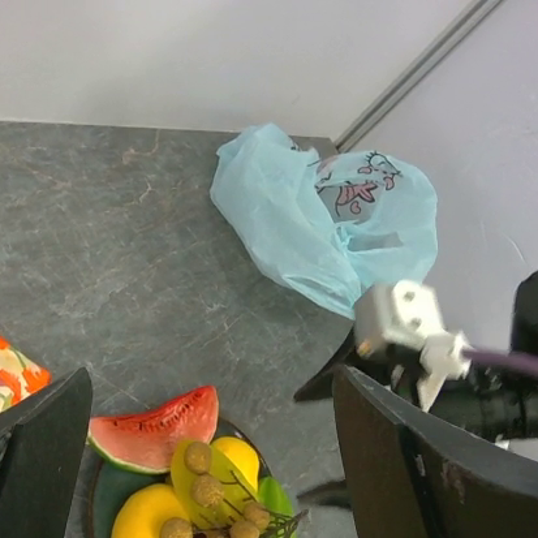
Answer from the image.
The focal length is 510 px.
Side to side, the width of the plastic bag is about 314mm.
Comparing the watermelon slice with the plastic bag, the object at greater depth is the plastic bag.
